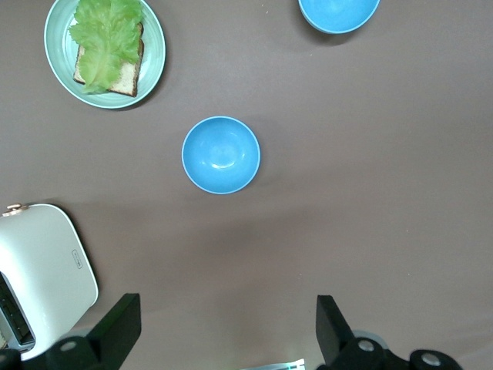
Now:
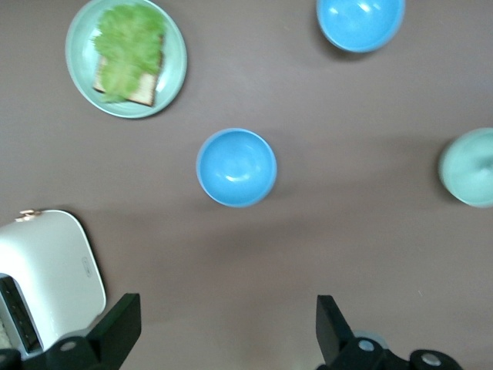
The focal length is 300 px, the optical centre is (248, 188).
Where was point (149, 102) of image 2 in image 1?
[130, 92]
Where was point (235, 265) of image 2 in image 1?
[225, 253]
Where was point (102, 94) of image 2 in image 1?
[82, 85]
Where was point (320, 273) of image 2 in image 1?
[309, 258]
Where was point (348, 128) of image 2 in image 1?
[333, 112]
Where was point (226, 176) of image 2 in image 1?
[212, 164]
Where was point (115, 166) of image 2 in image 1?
[100, 157]
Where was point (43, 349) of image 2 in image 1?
[36, 342]
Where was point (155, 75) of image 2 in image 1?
[136, 65]
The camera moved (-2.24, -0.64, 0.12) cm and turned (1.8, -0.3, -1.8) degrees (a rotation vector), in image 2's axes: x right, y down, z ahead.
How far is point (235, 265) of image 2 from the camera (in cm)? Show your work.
Match in image 1: (225, 253)
Lens distortion: small
Without the rotation = (225, 253) rotated by (-1.8, 0.3, 1.8) degrees = (224, 262)
Disparity in x = 224 - 235 = -11 px
Pixels from centre = 224 - 248 = -24 px
Depth = (focal length * move right - pixels from centre * move ahead) / disparity = (300 * (-2.24) - (-24) * 0.12) / (-11) = (-672 - (-2.88)) / (-11) = -669.12 / (-11) = 60.8 cm
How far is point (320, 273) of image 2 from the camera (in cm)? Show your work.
Match in image 1: (309, 258)
Lens distortion: small
Without the rotation = (309, 258) rotated by (-1.8, 0.3, 1.8) degrees = (309, 270)
Disparity in x = 309 - 320 = -11 px
Pixels from centre = 309 - 248 = 61 px
Depth = (focal length * move right - pixels from centre * move ahead) / disparity = (300 * (-2.24) - 61 * 0.12) / (-11) = (-672 - 7.32) / (-11) = -679.32 / (-11) = 61.8 cm
